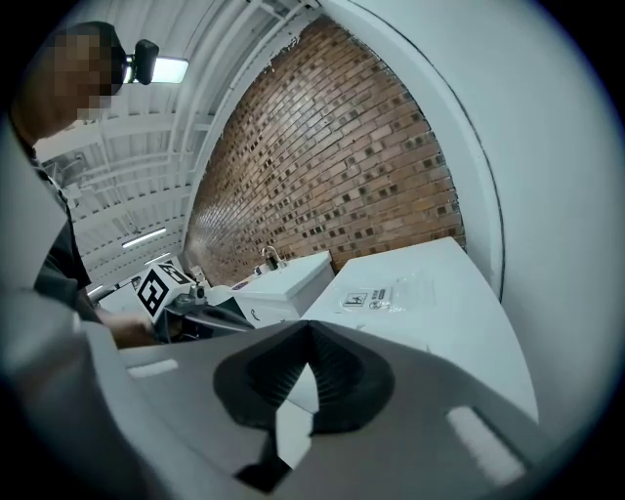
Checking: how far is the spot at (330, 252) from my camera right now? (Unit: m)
About 1.085 m.
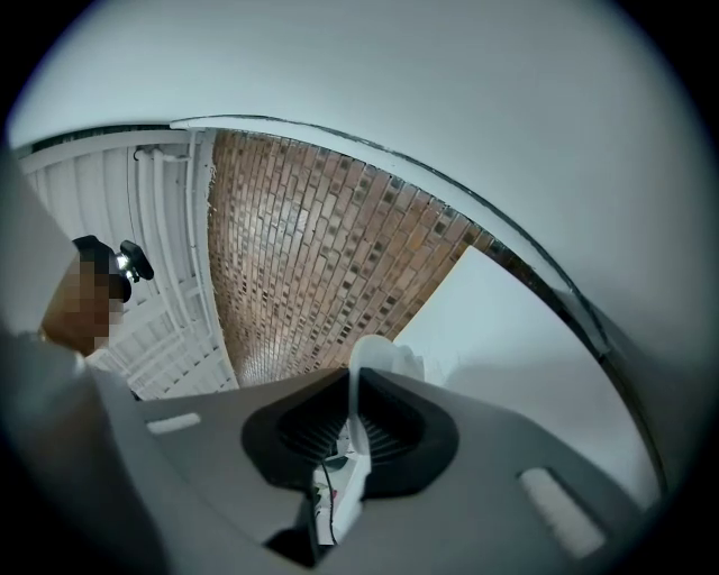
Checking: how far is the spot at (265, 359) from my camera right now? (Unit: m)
About 1.728 m.
